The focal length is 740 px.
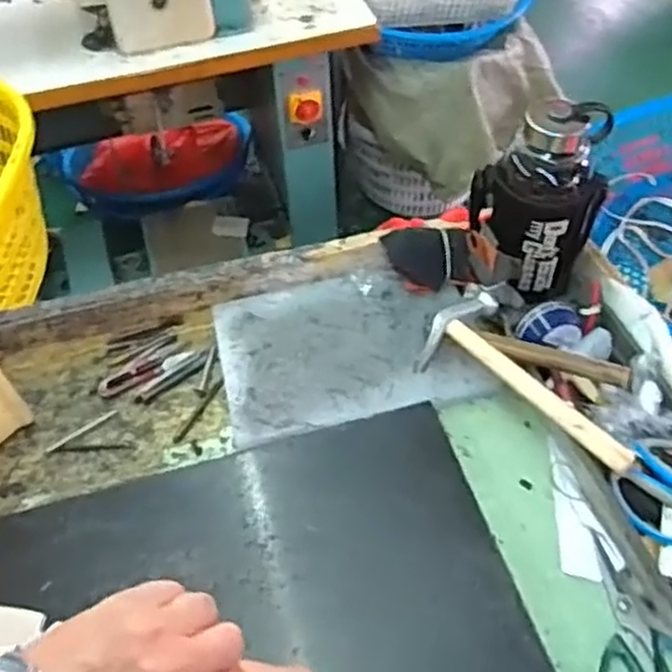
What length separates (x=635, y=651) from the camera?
0.678 meters

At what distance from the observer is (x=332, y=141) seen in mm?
1640

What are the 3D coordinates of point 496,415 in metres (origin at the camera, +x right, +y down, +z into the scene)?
(0.175, 0.083, 0.835)

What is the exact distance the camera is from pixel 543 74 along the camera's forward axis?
67.24 inches

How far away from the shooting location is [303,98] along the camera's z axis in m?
1.511

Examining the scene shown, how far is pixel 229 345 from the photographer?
2.880ft

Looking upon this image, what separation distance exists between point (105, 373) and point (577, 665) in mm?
575

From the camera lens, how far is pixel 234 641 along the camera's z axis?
362mm

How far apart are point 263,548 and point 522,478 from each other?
26.9 centimetres

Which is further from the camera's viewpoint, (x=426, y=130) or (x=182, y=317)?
(x=426, y=130)

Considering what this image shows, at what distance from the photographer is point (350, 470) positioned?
2.543ft

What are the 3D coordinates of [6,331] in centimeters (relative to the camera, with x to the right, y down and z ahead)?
(-38.8, -0.8, 87.0)

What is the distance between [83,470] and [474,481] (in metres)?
0.415

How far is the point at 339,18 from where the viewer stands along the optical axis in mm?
1422

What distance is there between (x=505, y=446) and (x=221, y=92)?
1.246 meters

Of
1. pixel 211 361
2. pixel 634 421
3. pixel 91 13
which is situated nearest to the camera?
pixel 634 421

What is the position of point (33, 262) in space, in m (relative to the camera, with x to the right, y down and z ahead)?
(-0.533, -0.132, 1.286)

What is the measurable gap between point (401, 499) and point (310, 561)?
0.343 feet

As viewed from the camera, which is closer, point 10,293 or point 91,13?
point 10,293

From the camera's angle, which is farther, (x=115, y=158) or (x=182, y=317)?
(x=115, y=158)

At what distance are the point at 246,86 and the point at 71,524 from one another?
50.16 inches

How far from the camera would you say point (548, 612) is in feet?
2.329

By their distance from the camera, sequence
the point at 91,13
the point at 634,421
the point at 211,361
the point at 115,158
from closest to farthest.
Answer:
the point at 634,421
the point at 211,361
the point at 91,13
the point at 115,158
